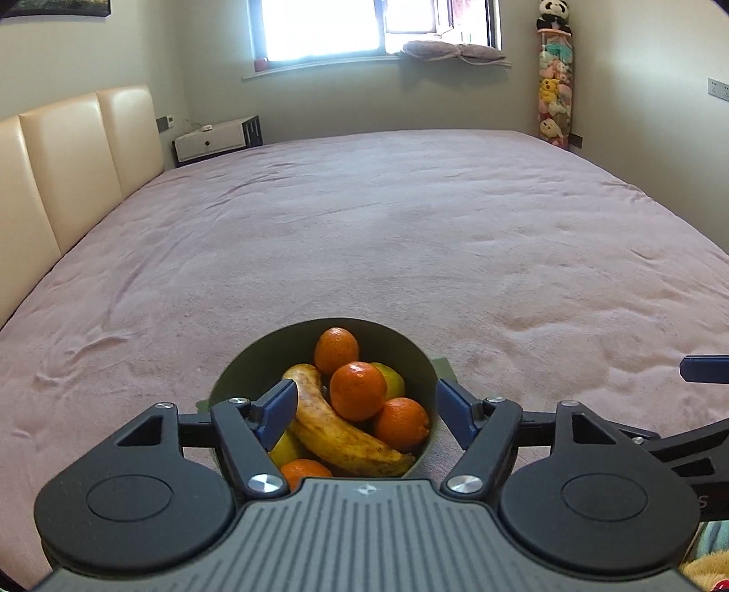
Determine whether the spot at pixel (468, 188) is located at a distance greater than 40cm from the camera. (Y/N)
Y
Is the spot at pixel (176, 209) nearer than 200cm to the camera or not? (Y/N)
Y
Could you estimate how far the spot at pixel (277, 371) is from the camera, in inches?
The depth is 13.2in.
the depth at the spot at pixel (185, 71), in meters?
Depth: 1.738m.
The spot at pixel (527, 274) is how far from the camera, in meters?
Roughly 0.493m.
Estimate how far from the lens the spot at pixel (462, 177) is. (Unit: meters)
About 0.885m from the camera.
